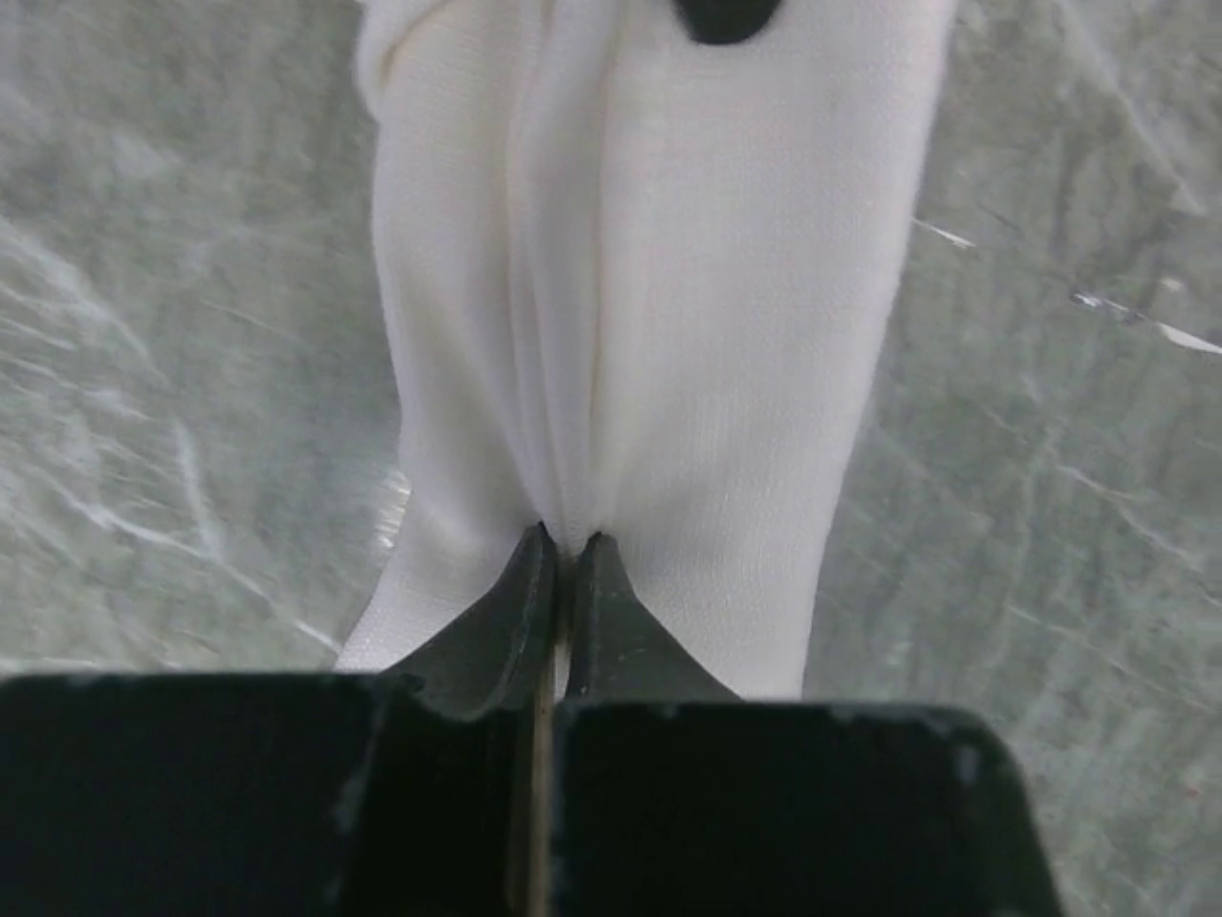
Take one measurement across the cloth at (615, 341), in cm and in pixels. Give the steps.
True size ≈ 9.2 cm
Endpoints: (388, 335), (878, 349)
Apparent size = √((878 − 388)² + (349 − 335)²) = 490 px
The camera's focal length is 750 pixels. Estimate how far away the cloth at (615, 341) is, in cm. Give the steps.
Depth = focal length × true size / apparent size = 750 × 9.2 / 490 = 14.1 cm
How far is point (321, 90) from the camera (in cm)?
12.8
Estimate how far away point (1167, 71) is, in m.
0.13
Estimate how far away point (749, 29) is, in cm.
11.9
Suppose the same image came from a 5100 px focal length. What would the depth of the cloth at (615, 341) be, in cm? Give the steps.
Depth = focal length × true size / apparent size = 5100 × 9.2 / 490 = 95.8 cm
